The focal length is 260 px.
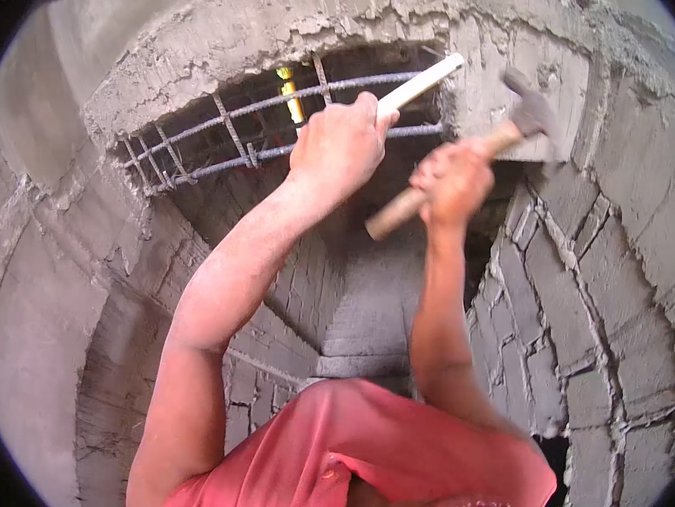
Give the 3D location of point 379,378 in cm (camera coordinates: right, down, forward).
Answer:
(27.8, 85.7, 160.5)

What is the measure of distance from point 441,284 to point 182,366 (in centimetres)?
32.4

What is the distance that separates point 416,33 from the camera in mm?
251

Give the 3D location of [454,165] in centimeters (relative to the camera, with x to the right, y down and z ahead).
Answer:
(13.5, -10.2, 26.5)

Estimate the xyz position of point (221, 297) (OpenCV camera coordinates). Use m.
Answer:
(-0.118, 0.044, 0.242)

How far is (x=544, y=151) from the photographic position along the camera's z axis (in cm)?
36.3

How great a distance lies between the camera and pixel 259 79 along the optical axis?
1.518 ft

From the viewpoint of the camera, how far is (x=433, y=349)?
34.2 cm

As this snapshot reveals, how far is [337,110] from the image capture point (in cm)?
23.3

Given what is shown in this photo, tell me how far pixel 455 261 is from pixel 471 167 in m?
0.123

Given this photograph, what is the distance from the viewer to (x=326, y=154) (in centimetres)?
23.1

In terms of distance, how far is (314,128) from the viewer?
24.2cm

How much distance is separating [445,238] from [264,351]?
1.092m

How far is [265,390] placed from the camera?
116.7 cm

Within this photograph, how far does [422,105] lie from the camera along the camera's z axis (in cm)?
47.7
